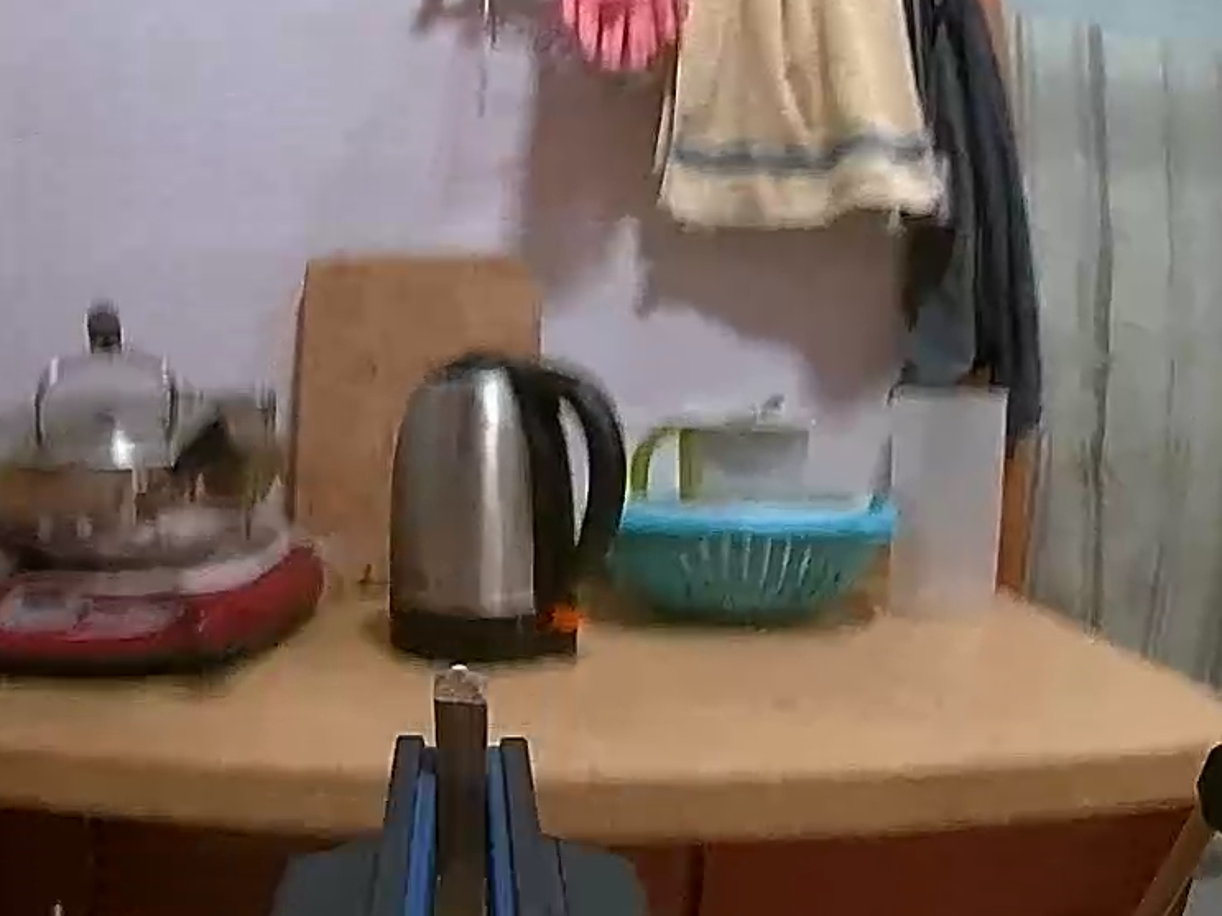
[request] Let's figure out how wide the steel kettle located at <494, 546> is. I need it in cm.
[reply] roughly 17.6 cm
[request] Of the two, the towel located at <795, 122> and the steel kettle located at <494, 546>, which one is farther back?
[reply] The towel sits farther back.
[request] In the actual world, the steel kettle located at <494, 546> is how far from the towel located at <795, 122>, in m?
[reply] Roughly 0.575 m.
